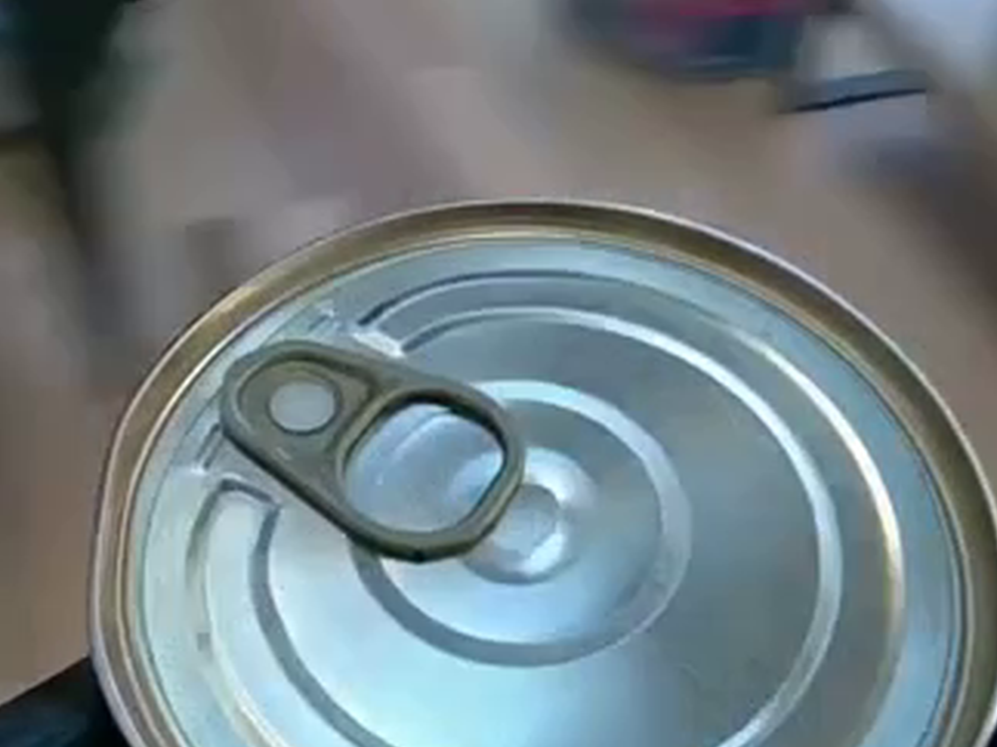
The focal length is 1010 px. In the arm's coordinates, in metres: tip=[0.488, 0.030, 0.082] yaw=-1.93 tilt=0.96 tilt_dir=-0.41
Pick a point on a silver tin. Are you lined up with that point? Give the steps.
Silver tin: pixel (547, 572)
Where the gripper would land, going straight down: (544, 668)
Error right in the picture: about -0.004 m
Error up in the picture: about -0.004 m
Picture right, in the arm's axes = (cos(yaw), sin(yaw)) = (cos(-1.93), sin(-1.93)) = (-0.352, -0.936)
Picture up, in the arm's axes = (-sin(yaw), cos(yaw)) = (0.936, -0.352)
Move = error right * picture right + error up * picture up = -0.004 * (-0.352, -0.936) + (-0.004) * (0.936, -0.352) = (-0.002, 0.005) m
Goal = tip + move = (0.488, 0.030) + (-0.002, 0.005) = (0.486, 0.035) m
Distance to move = sqrt((-0.002)^2 + 0.005^2) = 0.005 m
Lined up (within 0.02 m)? 0.005 < 0.02, so yes
